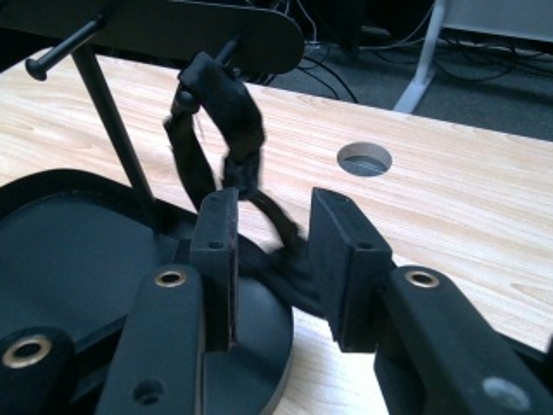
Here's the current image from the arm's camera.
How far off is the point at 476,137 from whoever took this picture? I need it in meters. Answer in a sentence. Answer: Measured from the camera, the point at 476,137 is 0.374 m away.
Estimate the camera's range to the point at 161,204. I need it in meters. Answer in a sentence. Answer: The z-distance from the camera to the point at 161,204 is 0.287 m.
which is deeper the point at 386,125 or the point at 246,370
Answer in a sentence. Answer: From the camera's viewpoint, the farther of the point at 386,125 and the point at 246,370 is the point at 386,125.
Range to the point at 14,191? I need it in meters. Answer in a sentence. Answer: Measured from the camera, the point at 14,191 is 0.320 m away.
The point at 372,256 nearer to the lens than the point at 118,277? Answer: yes
